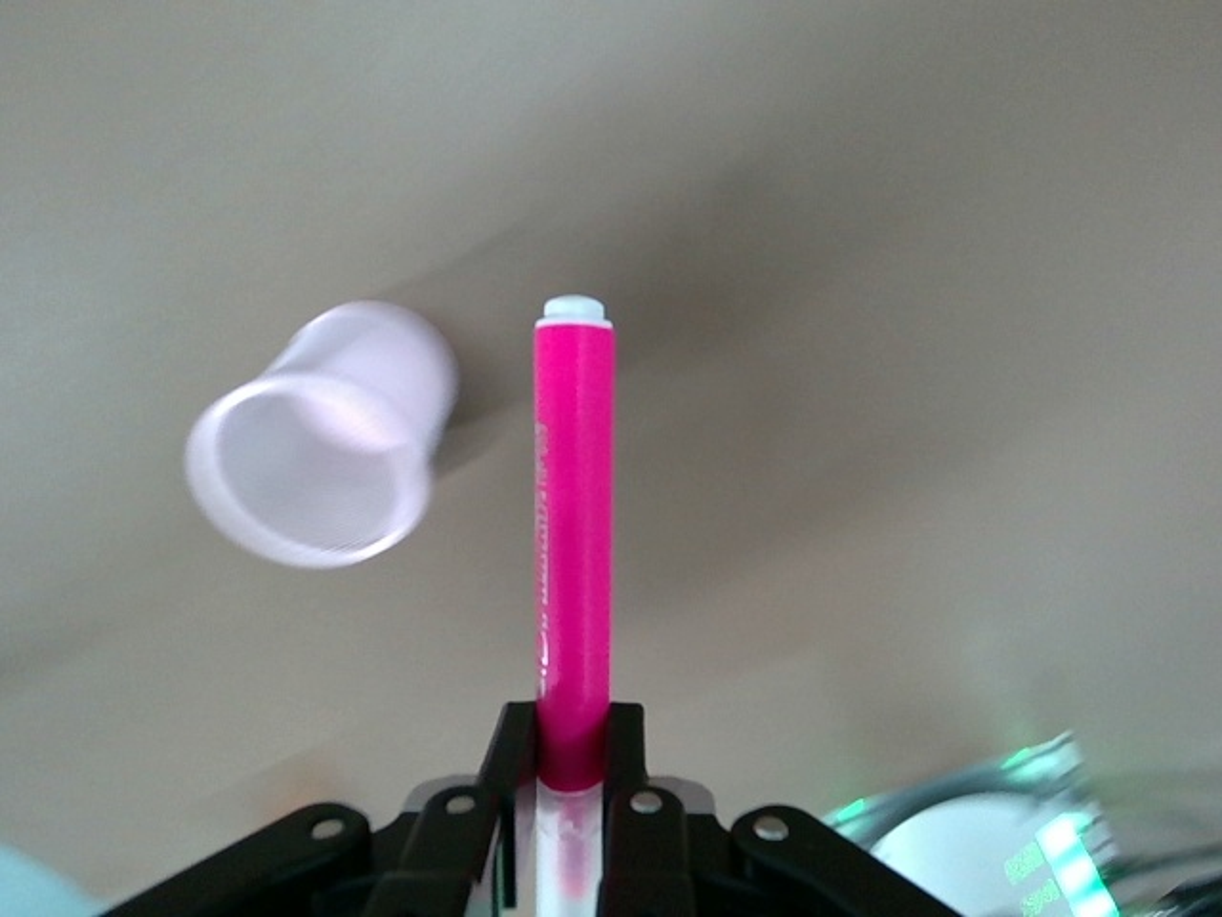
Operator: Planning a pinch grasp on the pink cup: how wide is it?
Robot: 8.7 centimeters.
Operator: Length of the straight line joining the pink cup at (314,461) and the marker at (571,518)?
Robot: 27.3 centimeters.
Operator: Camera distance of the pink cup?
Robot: 36.8 centimeters.
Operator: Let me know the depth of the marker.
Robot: 13.6 centimeters.
